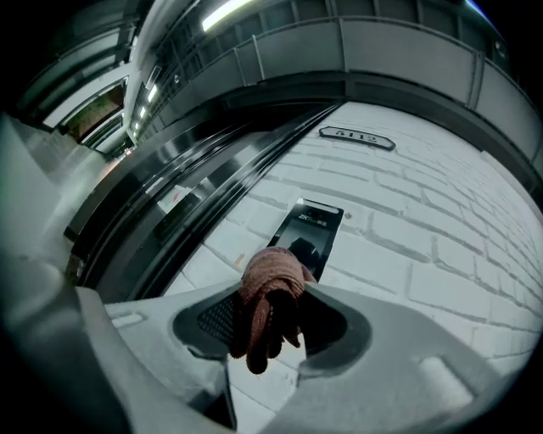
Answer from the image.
* **larger camera distance the number plate located at x=356, y=138 or pixel x=291, y=279:** The number plate located at x=356, y=138
* **larger camera distance the cloth located at x=269, y=296 or pixel x=365, y=269:** Pixel x=365, y=269
* **larger camera distance pixel x=209, y=183 or pixel x=230, y=268:** Pixel x=209, y=183
* **larger camera distance pixel x=374, y=191 or pixel x=312, y=217:** Pixel x=374, y=191
* **camera range to pixel x=280, y=266:** 8.4 cm
